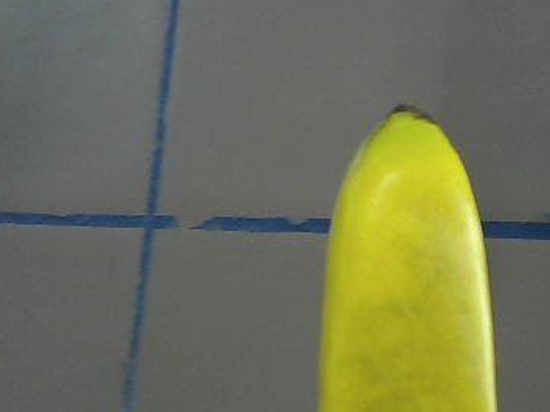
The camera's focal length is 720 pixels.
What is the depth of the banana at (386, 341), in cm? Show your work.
Real size ~ 2.9 cm
Opposite edges: (321, 341), (491, 341)
Size in pixels = 491 - 321 = 170 px
Depth = focal length * real size / size in pixels = 720 * 2.9 / 170 = 12.3 cm
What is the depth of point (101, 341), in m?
0.553
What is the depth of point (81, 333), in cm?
56.3
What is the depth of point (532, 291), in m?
0.411
